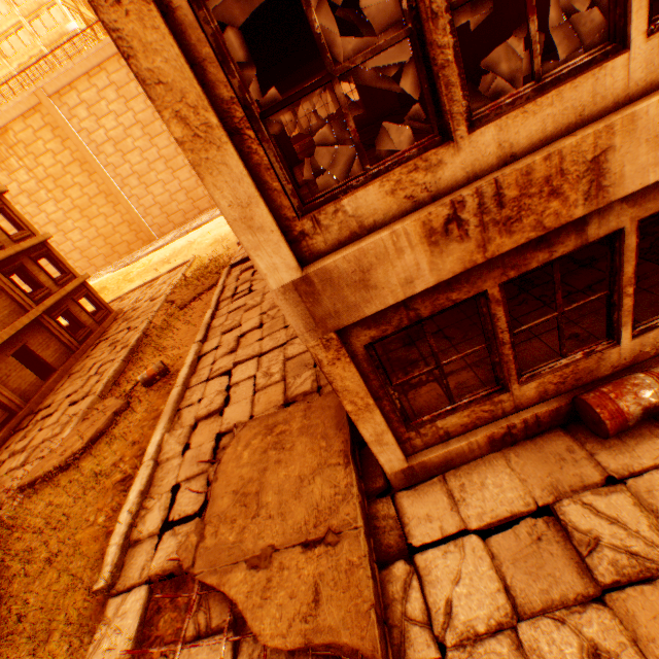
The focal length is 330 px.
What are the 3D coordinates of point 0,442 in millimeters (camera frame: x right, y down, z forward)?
(-13924, 4772, 13945)

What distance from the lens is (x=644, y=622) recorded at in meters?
2.80

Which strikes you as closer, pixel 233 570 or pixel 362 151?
pixel 362 151

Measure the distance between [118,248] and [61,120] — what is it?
48.9 ft

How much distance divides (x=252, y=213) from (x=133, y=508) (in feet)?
21.6

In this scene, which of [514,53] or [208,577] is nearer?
[208,577]

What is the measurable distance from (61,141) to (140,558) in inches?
1982

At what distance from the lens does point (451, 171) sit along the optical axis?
8.93 feet

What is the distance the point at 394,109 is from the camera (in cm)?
1116

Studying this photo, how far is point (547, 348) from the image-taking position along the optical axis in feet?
16.1

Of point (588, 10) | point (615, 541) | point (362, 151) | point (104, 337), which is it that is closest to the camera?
point (362, 151)

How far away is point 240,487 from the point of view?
5.21 meters

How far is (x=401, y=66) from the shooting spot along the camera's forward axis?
404 inches

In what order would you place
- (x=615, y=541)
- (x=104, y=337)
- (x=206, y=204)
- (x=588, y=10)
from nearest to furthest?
(x=615, y=541), (x=588, y=10), (x=104, y=337), (x=206, y=204)

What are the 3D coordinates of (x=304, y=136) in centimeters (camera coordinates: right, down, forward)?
(-183, -1398, 2386)

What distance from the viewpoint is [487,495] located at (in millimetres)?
4055

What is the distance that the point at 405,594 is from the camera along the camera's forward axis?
3693 millimetres

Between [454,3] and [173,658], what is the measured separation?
7471 mm

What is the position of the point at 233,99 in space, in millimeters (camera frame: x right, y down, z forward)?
(-673, -1610, 2305)

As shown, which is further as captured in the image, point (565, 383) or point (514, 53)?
point (514, 53)

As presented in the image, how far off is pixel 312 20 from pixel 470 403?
4104 mm

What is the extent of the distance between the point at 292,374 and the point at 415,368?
324 cm

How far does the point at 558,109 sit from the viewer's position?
2.58 meters
